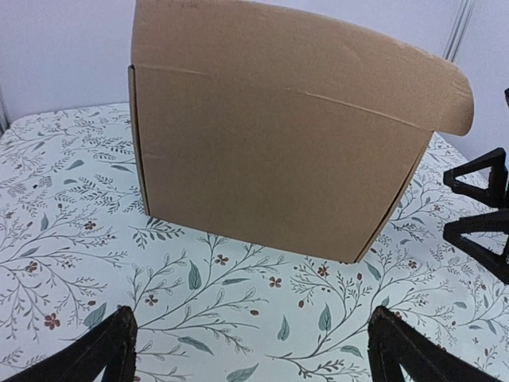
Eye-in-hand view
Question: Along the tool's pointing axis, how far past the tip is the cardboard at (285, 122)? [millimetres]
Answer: 148

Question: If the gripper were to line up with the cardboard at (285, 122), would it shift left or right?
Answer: right

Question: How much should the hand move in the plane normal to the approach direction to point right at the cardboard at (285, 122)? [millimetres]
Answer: 25 right, 45 up

